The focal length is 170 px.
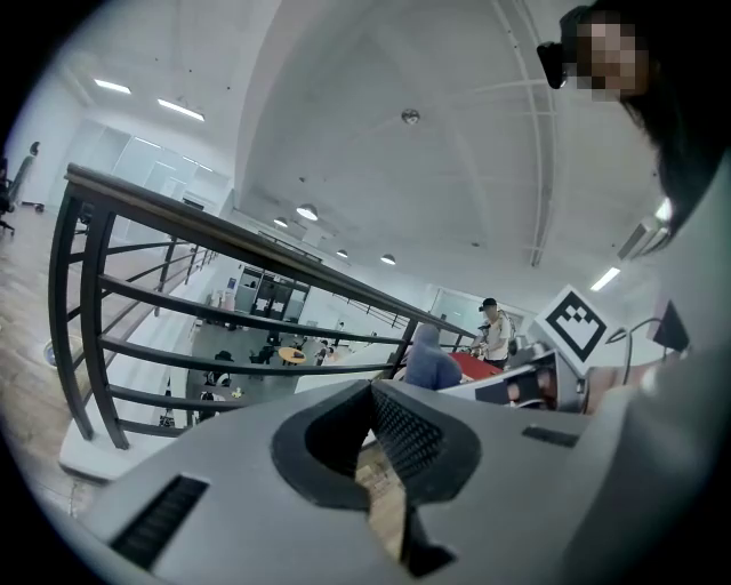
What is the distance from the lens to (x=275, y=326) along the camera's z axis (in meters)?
0.571

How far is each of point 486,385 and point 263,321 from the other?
24.41 inches

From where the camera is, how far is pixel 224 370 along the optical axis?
0.485m

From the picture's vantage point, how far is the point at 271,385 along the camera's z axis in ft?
14.967

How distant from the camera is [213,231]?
0.353m

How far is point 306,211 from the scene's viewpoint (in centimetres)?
377.4

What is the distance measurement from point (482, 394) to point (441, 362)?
2.04 inches

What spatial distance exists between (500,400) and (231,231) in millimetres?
624

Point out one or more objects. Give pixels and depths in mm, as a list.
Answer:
- handrail (230, 234): 386 mm
- cloth (433, 360): 162 mm

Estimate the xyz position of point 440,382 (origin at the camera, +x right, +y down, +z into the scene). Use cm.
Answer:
(7.3, 9.2, 15.8)

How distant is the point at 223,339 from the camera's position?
539.8 cm

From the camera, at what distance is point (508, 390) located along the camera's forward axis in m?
0.118

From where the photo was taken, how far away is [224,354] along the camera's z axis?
133.75 inches

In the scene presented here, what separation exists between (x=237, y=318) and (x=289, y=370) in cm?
32.0

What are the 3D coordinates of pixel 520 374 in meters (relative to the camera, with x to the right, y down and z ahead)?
(0.143, 0.077, 0.123)
